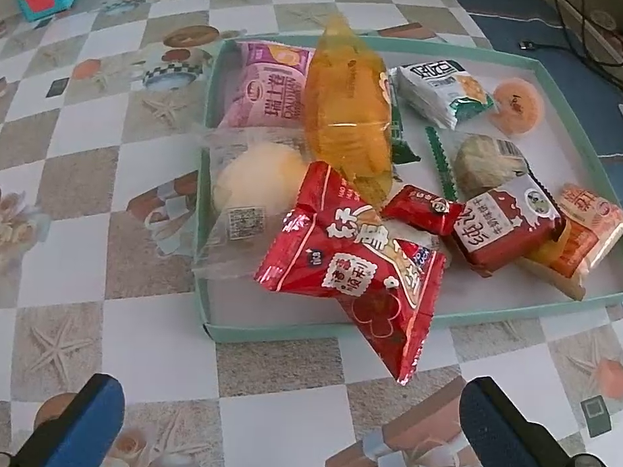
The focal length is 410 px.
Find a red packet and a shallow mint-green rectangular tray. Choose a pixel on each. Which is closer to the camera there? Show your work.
Red packet: pixel (334, 247), depth ≈ 16.0 cm
Shallow mint-green rectangular tray: pixel (239, 310), depth ≈ 21.9 cm
Comparison: 16.0 < 21.9
Closer: red packet
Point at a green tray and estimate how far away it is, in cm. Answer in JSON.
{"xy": [404, 48], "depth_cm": 29.7}
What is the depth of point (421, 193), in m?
0.214
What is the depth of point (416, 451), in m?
0.183
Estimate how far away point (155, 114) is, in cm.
28.8
